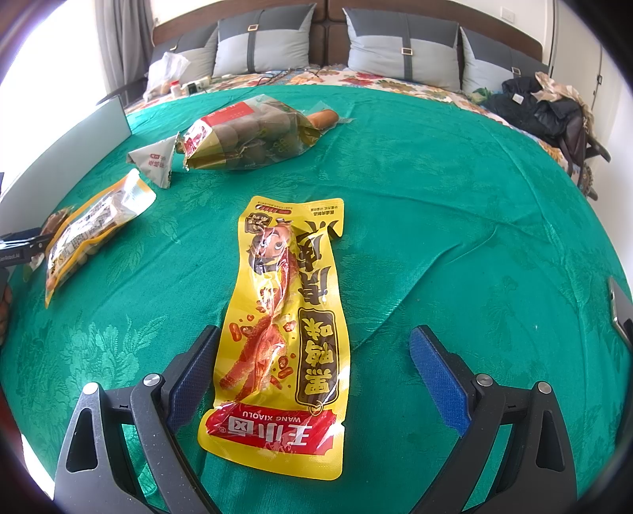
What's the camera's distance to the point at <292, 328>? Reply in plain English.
I'd say 10.6cm.
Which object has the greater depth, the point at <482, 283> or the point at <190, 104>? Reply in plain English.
The point at <190, 104> is farther.
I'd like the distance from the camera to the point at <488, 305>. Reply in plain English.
Somewhere near 11.8cm.
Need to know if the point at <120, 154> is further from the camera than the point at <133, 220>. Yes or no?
yes
